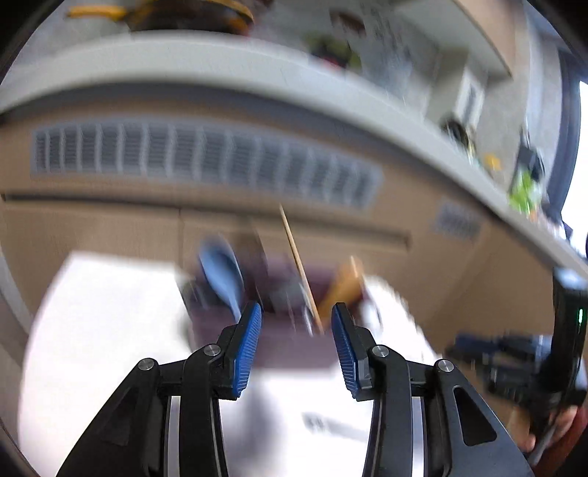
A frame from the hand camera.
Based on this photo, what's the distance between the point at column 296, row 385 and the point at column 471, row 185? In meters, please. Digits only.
0.512
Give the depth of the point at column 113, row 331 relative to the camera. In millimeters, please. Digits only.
192
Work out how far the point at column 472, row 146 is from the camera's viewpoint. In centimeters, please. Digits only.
72.1
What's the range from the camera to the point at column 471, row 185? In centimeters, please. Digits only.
37.4
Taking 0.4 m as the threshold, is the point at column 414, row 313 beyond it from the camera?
Yep.
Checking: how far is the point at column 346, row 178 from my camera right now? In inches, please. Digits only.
12.6
